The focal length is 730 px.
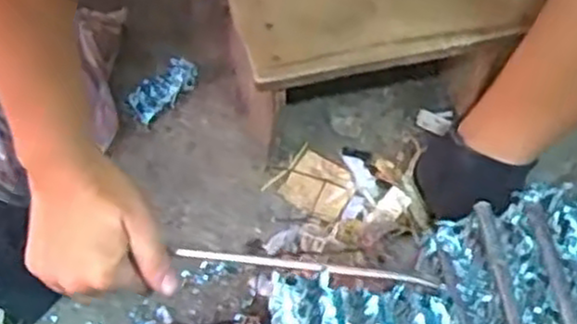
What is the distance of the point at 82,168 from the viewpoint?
0.439 meters

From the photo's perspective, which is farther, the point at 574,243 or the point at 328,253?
the point at 328,253

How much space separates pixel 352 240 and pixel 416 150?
6.13 inches

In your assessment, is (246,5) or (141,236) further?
(246,5)

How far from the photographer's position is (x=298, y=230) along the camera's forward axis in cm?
74.2

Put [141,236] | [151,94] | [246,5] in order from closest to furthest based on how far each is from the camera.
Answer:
[141,236] → [246,5] → [151,94]

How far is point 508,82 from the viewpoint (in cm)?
63.0

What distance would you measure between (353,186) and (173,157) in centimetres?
19.4

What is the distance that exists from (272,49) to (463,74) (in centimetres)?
24.0

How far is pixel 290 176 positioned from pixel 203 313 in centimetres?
17.7

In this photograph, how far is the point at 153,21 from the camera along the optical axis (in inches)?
34.54

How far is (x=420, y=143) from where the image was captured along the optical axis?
80.8 centimetres

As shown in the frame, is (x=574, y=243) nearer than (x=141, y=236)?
Yes

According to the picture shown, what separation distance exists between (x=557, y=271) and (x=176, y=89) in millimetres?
524

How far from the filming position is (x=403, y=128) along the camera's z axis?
82.6 centimetres

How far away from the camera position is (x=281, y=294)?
13.88 inches

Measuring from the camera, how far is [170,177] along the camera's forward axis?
771 millimetres

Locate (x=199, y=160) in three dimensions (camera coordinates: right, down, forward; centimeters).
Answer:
(-9.8, -0.1, 78.8)

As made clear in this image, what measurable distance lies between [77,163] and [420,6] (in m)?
0.399

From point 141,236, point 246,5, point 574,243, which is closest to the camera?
point 574,243

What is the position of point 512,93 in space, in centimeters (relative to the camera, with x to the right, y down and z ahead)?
(17.7, -5.4, 62.5)

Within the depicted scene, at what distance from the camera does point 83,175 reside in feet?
1.448

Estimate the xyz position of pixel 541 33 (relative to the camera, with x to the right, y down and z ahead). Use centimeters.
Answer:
(18.5, -9.5, 58.4)
